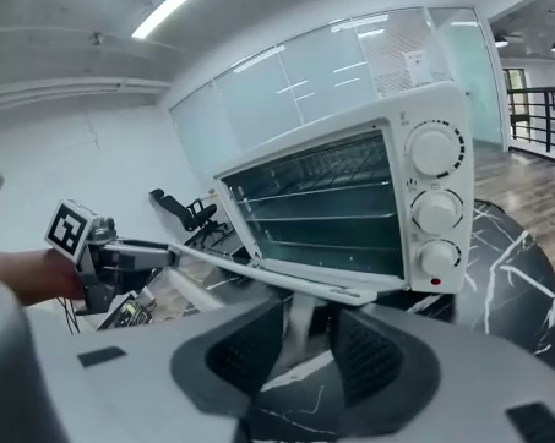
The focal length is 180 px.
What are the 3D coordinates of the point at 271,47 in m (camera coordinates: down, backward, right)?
(-2.419, -1.968, -0.175)

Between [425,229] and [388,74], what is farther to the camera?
[388,74]

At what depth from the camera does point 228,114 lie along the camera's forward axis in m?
2.62

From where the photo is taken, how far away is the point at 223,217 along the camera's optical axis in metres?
3.53

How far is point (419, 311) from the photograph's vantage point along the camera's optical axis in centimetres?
20.3

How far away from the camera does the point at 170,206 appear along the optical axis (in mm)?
2789

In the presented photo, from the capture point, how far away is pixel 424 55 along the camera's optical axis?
1.39 meters

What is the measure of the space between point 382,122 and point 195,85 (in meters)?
3.54

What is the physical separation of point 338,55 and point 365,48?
14.91 inches

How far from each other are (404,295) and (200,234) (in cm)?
354.3

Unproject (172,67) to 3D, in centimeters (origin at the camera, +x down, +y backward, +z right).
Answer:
(-261.8, -247.0, -195.9)

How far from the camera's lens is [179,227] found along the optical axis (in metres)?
3.12

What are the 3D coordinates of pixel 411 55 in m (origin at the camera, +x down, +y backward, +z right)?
(-2.177, -1.464, 1.667)

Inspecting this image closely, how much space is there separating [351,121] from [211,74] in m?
3.34

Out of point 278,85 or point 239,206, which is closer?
point 239,206

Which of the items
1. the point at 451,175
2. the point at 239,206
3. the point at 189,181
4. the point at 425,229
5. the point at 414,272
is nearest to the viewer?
the point at 451,175

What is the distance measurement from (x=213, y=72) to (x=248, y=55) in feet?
2.05

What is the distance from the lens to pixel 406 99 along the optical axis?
0.374 feet

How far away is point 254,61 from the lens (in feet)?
6.99

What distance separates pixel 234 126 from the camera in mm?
2684

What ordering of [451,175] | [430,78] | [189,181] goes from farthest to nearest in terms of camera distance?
[189,181], [430,78], [451,175]

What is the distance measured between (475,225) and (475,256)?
97 mm

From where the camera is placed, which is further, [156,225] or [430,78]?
[156,225]
